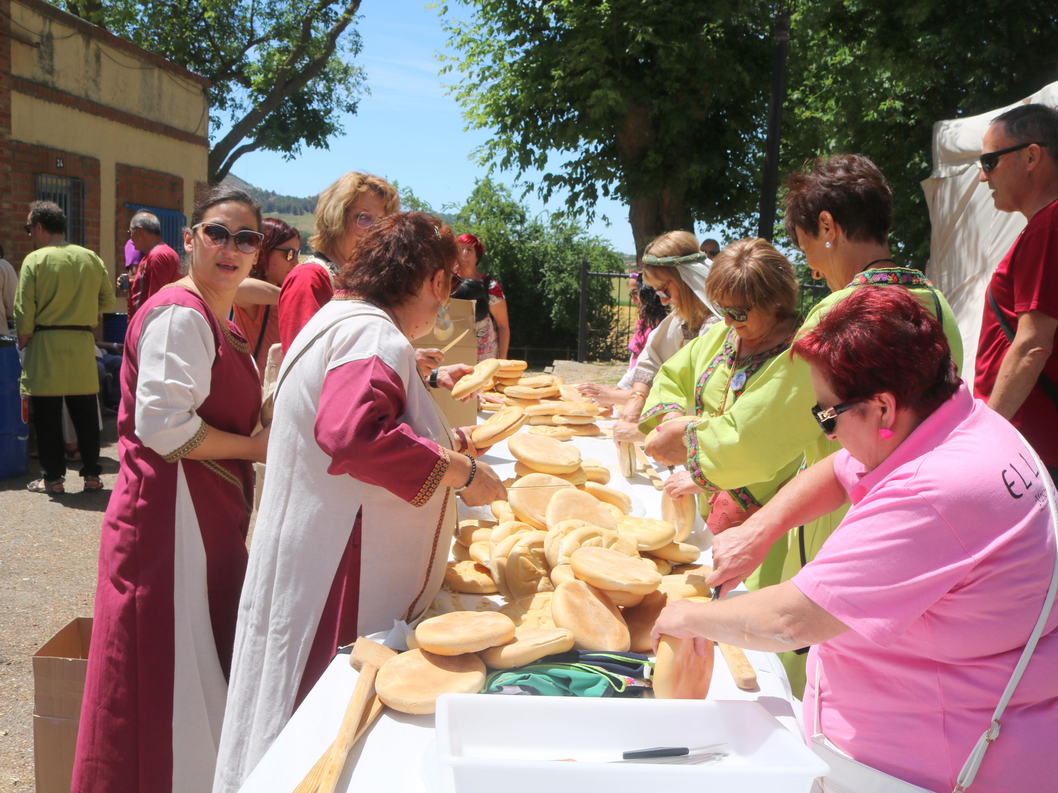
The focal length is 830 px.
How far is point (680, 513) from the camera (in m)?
2.398
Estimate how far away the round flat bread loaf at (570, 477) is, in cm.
277.3
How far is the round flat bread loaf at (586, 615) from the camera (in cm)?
168.8
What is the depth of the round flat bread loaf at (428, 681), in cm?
146.5
